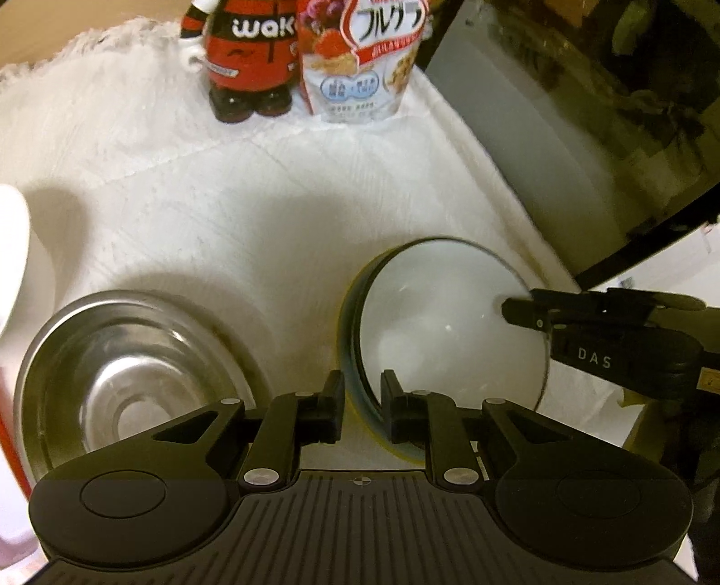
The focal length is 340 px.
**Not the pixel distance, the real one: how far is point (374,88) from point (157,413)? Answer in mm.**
Straight line: 349 millimeters.

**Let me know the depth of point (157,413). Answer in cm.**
Depth: 19.9 centimeters.

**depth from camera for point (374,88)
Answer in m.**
0.303 meters.

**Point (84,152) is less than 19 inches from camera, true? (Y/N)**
Y.

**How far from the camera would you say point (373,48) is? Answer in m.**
Approximately 0.263 meters.

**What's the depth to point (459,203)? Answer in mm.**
It's 351 millimeters away.

